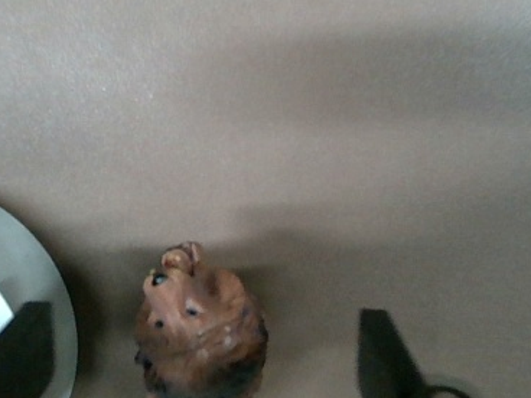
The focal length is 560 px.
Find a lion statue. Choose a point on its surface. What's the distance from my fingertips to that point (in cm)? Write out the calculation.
Where the fingertips would meet: pixel (206, 344), depth ≈ 16.4 cm
Lion statue: pixel (198, 351), depth ≈ 12.8 cm
Ahead = object depth − fingertip depth = 12.8 − 16.4 = -3.6 cm
Right of the fingertips ≈ 0.1 cm
Down from the fingertips ≈ -1.2 cm
Distance = √(ahead² + right² + down²) = √((-3.6)² + 0.1² + (-1.2)²) = 3.8 cm
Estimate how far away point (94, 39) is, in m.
0.189
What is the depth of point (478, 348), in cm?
19.5
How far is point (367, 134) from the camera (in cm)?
18.8
